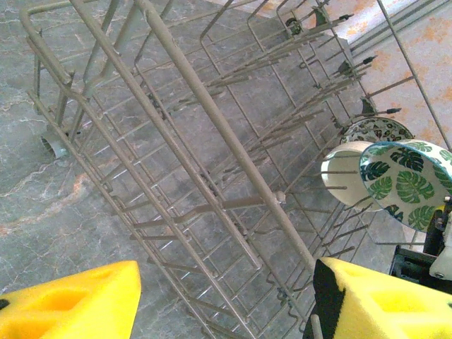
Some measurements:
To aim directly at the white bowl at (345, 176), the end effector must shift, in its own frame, down.
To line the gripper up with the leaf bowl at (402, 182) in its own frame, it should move 227 mm right and 97 mm down.
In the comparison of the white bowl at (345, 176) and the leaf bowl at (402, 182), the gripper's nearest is the leaf bowl.
